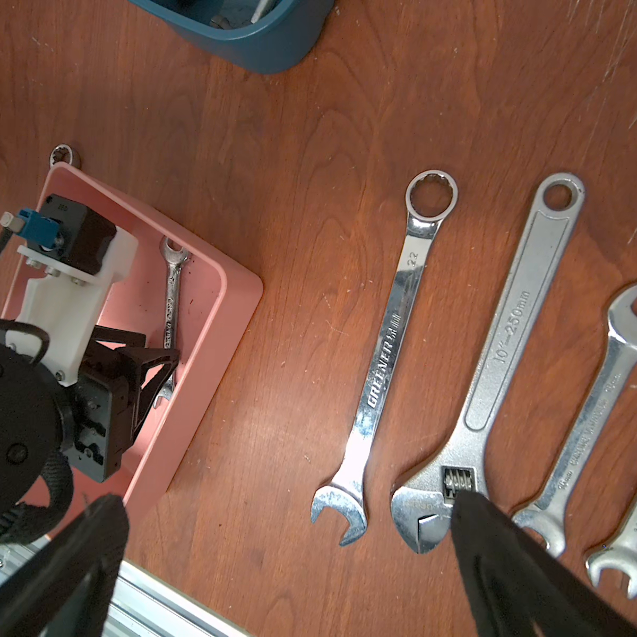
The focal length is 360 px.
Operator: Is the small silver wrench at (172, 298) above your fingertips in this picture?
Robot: Yes.
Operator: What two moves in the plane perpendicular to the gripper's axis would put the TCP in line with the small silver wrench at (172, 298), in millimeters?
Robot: Move 109 mm to the left and 36 mm down.
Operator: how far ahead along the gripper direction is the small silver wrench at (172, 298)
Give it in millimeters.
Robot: Around 217 mm forward.
